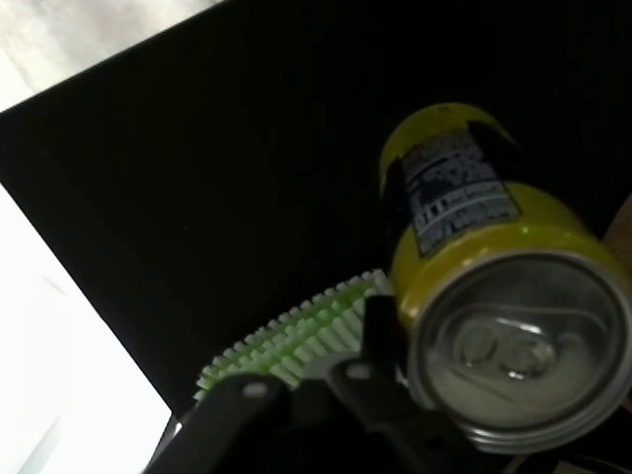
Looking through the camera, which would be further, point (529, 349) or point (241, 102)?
point (241, 102)

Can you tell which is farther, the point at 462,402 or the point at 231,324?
the point at 231,324

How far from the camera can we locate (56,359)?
104.0 cm

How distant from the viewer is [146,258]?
0.295 meters

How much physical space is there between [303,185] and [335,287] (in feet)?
0.161

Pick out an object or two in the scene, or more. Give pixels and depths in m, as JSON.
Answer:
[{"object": "yellow-and-dark can", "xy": [506, 273], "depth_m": 0.141}]

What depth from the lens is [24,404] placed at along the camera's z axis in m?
0.938

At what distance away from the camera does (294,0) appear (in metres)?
0.250

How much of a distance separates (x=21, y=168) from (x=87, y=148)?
29 millimetres

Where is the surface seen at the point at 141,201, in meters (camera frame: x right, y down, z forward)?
(-0.073, -0.014, 0.286)

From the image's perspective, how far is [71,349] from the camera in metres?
1.080

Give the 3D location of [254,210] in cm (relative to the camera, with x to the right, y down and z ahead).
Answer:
(-2.6, -1.1, 28.3)

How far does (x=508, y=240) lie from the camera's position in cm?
14.0

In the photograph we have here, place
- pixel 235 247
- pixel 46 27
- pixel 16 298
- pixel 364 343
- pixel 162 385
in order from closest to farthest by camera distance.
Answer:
pixel 364 343 → pixel 235 247 → pixel 162 385 → pixel 46 27 → pixel 16 298

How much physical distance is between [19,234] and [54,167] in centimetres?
90.8

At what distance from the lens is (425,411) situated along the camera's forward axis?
4.01 inches

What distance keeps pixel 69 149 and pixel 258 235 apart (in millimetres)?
83

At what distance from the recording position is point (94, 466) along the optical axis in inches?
36.60
